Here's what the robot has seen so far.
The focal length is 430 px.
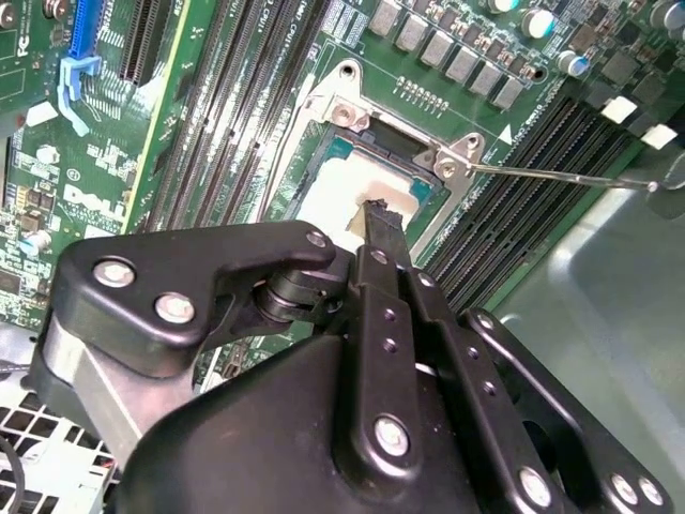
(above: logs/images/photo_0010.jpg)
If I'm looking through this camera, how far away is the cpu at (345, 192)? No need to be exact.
roughly 17 cm
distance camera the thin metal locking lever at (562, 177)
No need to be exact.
roughly 12 cm
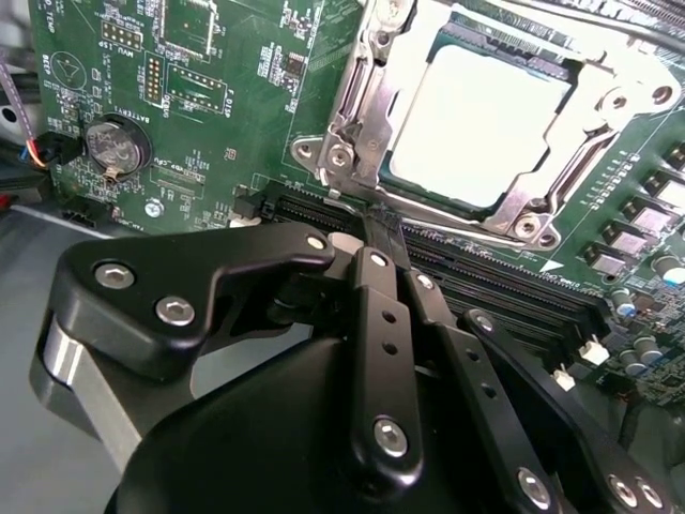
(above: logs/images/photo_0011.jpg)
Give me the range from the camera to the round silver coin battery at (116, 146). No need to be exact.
roughly 15 cm
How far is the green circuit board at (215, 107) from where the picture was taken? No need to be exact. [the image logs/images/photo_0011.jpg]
roughly 14 cm
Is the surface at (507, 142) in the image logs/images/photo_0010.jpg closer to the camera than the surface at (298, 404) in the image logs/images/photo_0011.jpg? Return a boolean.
false
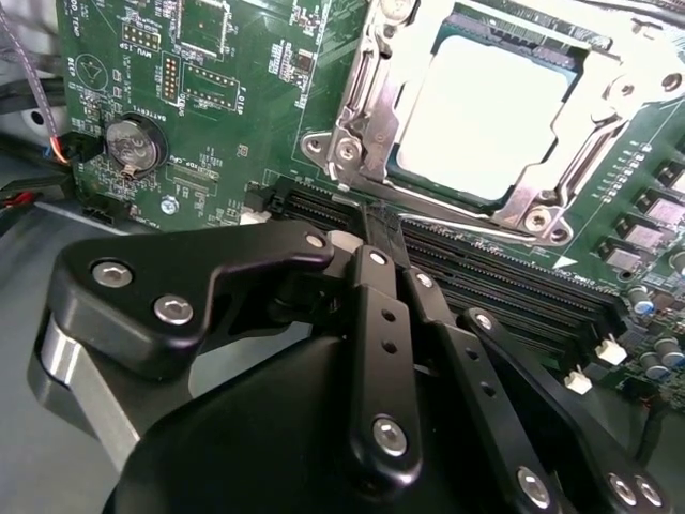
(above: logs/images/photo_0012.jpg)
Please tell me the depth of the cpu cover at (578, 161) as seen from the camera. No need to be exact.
roughly 13 cm
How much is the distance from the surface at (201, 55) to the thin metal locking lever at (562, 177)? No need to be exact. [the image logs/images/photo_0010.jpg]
roughly 12 cm
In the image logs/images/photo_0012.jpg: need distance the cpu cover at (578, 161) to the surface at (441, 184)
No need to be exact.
roughly 4 cm
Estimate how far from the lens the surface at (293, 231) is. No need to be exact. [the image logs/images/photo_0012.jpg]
roughly 11 cm
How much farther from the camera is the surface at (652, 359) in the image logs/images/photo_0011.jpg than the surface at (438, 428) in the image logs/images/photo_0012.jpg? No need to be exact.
9 cm
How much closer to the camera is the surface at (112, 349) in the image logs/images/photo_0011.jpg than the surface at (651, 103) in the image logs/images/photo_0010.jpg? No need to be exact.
8 cm
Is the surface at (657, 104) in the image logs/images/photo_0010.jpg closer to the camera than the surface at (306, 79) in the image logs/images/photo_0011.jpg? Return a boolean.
false
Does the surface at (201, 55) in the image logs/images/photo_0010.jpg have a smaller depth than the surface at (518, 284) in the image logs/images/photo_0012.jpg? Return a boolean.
true
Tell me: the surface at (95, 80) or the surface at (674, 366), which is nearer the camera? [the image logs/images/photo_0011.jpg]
the surface at (95, 80)
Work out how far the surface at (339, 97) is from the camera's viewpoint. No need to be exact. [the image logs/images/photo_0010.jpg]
roughly 15 cm
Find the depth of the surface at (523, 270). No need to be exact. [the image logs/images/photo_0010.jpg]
roughly 20 cm
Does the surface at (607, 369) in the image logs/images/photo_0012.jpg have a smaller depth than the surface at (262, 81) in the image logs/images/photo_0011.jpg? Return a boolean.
false
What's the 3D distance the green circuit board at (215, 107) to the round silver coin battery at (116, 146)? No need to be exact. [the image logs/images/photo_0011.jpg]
roughly 4 cm
